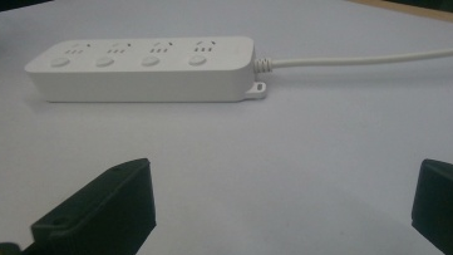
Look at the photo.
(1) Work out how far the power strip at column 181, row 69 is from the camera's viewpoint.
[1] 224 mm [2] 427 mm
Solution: 1
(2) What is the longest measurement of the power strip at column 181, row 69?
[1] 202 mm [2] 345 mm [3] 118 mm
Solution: 1
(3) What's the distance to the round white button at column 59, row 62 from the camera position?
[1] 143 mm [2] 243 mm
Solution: 2
